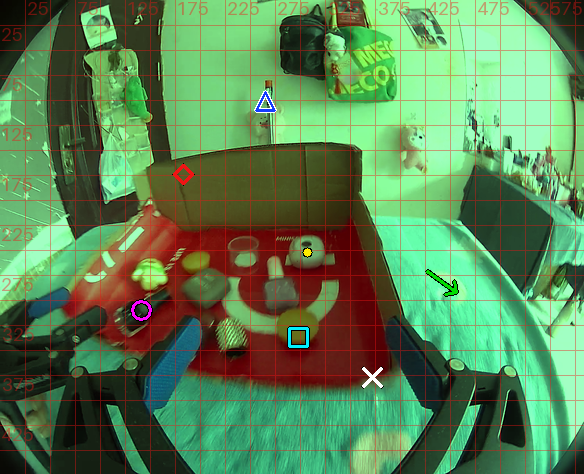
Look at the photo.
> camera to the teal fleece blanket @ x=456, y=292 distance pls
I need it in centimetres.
22.7 centimetres.
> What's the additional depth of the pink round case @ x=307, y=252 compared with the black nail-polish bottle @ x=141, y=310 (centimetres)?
7.1 centimetres.
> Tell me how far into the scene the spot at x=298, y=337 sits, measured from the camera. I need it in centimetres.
18.0 centimetres.
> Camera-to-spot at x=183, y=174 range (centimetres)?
31.7 centimetres.
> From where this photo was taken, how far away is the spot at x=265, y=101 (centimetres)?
95.1 centimetres.
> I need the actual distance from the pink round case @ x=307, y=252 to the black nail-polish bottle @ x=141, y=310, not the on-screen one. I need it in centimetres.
21.1 centimetres.
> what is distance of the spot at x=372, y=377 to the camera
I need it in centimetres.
15.5 centimetres.
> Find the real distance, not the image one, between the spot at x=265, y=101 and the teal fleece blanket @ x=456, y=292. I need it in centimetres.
115.5 centimetres.
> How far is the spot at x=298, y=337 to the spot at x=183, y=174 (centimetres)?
30.4 centimetres.
